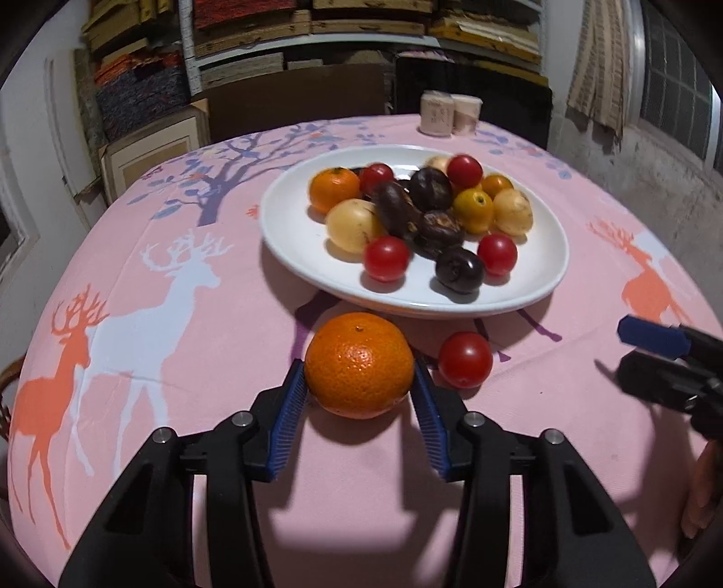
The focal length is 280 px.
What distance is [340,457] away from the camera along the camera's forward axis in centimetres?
11.5

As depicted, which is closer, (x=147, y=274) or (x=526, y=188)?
(x=147, y=274)

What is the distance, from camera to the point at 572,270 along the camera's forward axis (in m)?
0.20

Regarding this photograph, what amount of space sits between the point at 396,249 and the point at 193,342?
0.14m

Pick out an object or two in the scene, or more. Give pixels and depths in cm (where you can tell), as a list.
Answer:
- loose orange [359,361]: 9.9 cm
- white plate [289,244]
- loose red tomato [465,360]: 12.6 cm

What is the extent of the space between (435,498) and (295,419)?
0.07m

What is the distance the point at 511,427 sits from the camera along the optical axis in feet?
0.39

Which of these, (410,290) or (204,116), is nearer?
(410,290)

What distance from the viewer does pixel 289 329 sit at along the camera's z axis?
6.57 inches

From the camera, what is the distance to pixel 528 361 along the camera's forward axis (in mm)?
146

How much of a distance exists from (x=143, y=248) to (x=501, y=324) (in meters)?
0.34

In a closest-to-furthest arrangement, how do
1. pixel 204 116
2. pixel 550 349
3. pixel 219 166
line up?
pixel 550 349, pixel 219 166, pixel 204 116

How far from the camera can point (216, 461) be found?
0.06 meters

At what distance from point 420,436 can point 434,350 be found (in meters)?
0.05

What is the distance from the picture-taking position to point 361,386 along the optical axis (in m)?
0.10

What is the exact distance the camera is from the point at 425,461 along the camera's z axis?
0.11 metres

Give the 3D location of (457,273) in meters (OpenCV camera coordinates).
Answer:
(0.060, -0.015, 0.158)

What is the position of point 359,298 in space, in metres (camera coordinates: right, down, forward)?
(0.001, 0.000, 0.134)
